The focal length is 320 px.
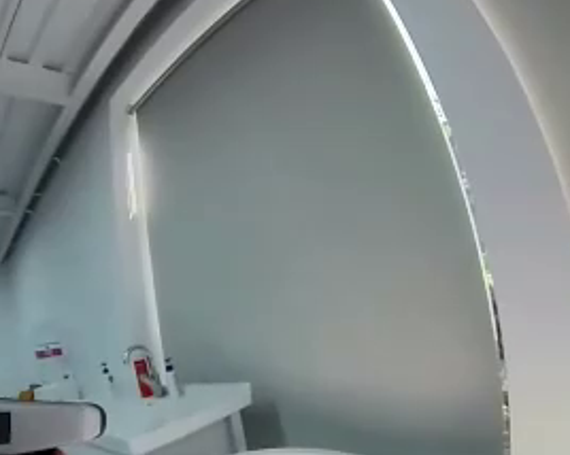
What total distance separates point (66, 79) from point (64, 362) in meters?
1.968

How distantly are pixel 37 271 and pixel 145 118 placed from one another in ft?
6.587

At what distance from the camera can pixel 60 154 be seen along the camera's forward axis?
234.6cm

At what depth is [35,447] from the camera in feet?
0.390

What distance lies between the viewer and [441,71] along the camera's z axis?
79.6 centimetres

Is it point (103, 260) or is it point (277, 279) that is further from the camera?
point (103, 260)

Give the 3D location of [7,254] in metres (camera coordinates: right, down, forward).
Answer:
(-3.812, 0.161, 3.577)

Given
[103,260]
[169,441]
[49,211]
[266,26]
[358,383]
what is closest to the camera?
[169,441]

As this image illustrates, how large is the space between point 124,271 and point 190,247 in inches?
16.71

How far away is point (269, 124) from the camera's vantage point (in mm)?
1287

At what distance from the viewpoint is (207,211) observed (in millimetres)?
1428

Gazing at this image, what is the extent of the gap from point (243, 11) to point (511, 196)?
1.416 metres

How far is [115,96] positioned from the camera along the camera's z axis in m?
1.826

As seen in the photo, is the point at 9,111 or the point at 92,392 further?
the point at 9,111

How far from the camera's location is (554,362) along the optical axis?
546 mm

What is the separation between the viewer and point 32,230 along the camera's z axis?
2.761 m

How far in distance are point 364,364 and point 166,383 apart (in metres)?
0.784

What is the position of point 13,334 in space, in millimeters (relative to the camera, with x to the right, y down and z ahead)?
(-3729, 1277, 3369)

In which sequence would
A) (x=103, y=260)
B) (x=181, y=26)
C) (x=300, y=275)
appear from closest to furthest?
(x=300, y=275) < (x=181, y=26) < (x=103, y=260)

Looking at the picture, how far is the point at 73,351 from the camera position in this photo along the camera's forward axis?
1944 mm

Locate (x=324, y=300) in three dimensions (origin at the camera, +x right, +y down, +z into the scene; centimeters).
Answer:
(13.4, 24.1, 105.5)

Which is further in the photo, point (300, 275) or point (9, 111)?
point (9, 111)

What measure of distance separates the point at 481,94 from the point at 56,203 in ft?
9.193
